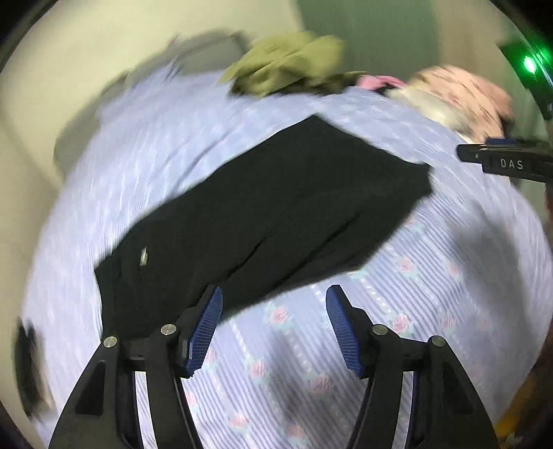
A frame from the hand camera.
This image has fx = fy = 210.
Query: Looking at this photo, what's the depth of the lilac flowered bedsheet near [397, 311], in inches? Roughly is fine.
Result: Approx. 7 inches.
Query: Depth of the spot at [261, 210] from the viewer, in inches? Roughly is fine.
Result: Approx. 11 inches.
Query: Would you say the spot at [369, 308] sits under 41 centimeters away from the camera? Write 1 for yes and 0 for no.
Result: 1
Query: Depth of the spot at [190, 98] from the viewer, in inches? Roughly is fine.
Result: Approx. 34 inches.
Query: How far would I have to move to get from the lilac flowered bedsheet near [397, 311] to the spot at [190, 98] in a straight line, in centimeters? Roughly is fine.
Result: Approx. 117 centimeters.
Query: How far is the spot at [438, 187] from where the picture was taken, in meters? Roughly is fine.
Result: Approx. 0.25 meters.
